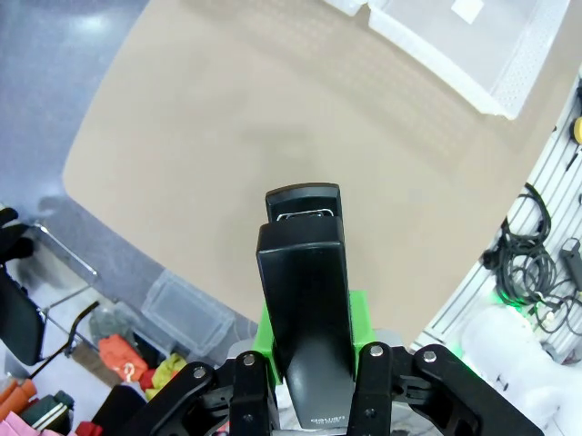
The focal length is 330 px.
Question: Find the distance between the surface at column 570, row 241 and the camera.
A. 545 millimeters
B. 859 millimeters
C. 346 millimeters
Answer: A

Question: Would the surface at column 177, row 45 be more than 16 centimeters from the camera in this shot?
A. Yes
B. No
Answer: A

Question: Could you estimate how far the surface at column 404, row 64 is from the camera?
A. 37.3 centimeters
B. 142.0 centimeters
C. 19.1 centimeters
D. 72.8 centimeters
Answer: A

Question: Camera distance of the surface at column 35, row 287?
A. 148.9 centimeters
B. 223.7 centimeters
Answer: A

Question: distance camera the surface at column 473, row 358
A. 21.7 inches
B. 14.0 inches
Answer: A

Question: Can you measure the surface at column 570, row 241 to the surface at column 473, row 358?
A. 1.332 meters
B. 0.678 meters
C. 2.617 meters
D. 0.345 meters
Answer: D

